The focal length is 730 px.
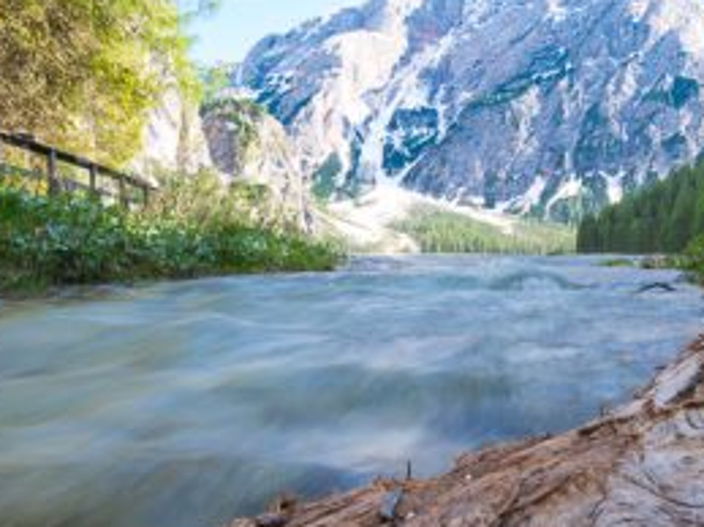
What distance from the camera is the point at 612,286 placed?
1191 cm

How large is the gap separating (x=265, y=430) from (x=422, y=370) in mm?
1425

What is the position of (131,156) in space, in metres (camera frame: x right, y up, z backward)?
(-5.18, 2.65, -20.70)

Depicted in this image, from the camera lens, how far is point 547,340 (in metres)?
5.87

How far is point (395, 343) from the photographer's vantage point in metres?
5.74

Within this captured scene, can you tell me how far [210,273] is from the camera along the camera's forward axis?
11.8 m

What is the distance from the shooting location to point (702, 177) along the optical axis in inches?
2443

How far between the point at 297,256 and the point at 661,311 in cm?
845

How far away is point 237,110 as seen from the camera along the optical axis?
18712 mm

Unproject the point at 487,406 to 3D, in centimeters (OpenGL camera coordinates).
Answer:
(75, -77, -382)

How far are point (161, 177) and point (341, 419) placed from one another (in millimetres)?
13003

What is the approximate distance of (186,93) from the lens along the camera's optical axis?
1692 cm

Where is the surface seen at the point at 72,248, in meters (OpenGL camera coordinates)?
(-2.86, 0.12, -8.97)

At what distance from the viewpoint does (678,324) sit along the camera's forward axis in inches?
247

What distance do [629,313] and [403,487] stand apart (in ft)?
22.5

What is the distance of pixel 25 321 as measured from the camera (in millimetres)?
6045
